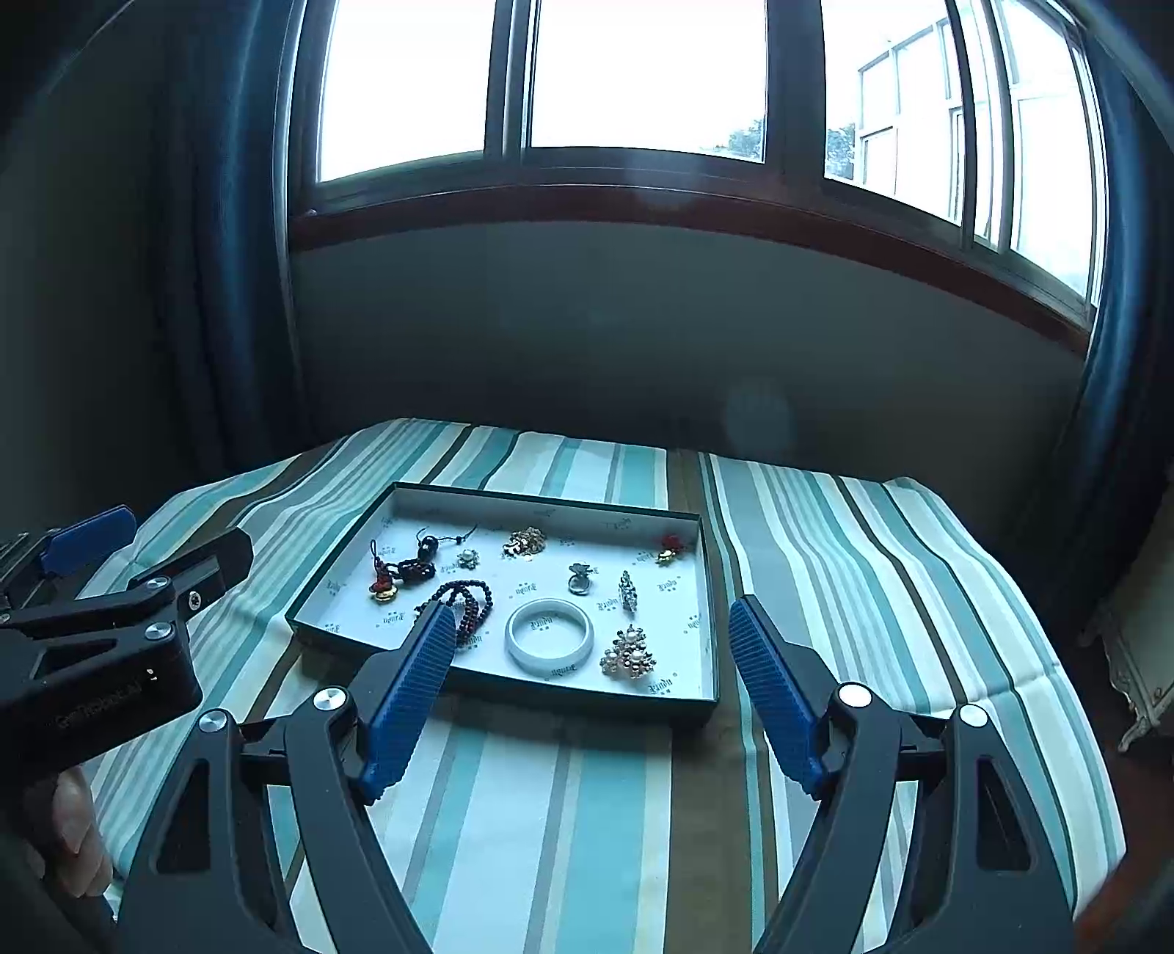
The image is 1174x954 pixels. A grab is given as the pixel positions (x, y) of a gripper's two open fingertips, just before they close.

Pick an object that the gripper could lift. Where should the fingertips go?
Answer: [[492, 636], [605, 633]]

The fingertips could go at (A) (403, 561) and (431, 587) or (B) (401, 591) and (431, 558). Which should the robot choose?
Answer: A

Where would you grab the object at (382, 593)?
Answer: [[368, 568], [445, 569]]

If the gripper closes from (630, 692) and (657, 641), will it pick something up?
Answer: Yes

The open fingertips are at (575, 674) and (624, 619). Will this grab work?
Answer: No

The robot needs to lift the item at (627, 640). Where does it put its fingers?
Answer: [[616, 685], [649, 636]]

